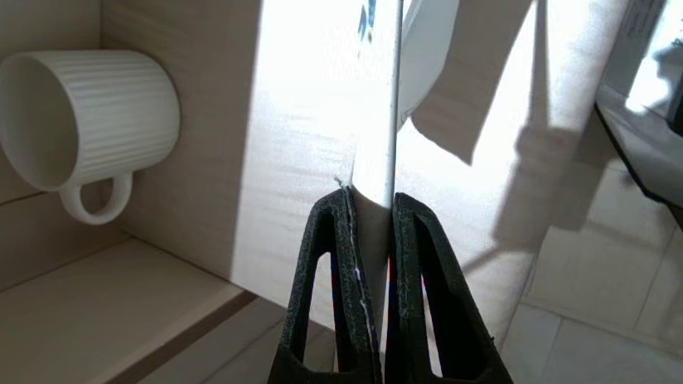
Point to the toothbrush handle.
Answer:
(380,128)

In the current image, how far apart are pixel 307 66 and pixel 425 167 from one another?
0.331 feet

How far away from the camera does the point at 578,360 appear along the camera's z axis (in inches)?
37.43

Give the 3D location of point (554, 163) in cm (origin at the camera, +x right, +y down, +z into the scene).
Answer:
(11.9, -1.5, 30.6)

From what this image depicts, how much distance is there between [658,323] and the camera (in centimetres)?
88.7

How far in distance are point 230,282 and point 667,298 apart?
30.21 inches

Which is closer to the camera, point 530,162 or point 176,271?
point 530,162

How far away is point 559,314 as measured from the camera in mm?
937

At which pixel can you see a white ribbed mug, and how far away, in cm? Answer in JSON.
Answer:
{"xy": [84, 119], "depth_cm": 33.0}

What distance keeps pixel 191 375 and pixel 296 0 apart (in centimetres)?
25.6

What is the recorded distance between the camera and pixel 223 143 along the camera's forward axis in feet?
1.304

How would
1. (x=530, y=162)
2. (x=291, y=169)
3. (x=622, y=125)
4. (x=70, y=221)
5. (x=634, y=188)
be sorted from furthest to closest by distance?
(x=634, y=188)
(x=622, y=125)
(x=70, y=221)
(x=291, y=169)
(x=530, y=162)

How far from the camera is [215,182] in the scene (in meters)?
0.407

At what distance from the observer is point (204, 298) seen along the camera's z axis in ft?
1.266

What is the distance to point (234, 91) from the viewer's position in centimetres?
38.4

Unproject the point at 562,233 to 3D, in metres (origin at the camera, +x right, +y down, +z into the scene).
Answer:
(0.365, 0.070, 0.901)

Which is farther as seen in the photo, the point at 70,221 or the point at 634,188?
the point at 634,188

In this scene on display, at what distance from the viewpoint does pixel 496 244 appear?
1.080ft

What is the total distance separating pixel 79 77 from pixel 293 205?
0.160 meters
